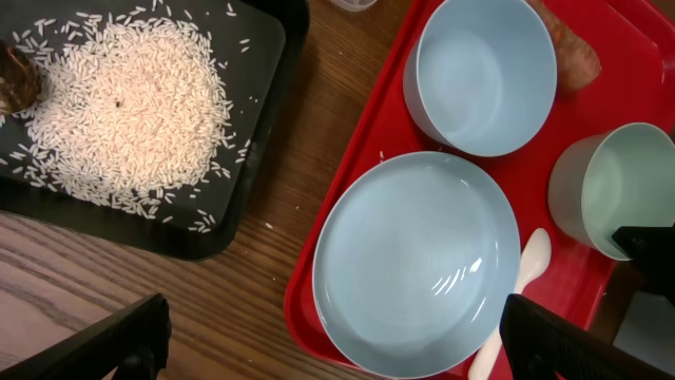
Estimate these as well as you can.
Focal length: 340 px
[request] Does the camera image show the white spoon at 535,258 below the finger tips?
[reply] no
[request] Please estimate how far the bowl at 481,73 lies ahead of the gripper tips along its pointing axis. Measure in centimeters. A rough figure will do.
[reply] about 24 cm
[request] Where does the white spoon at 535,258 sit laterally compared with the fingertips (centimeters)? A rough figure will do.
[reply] right by 18 cm
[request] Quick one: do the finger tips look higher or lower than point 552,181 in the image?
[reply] lower
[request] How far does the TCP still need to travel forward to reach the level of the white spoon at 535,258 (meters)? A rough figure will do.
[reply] about 0.19 m
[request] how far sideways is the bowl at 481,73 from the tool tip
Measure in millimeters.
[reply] right by 123 mm
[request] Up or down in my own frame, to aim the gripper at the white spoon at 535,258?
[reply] down
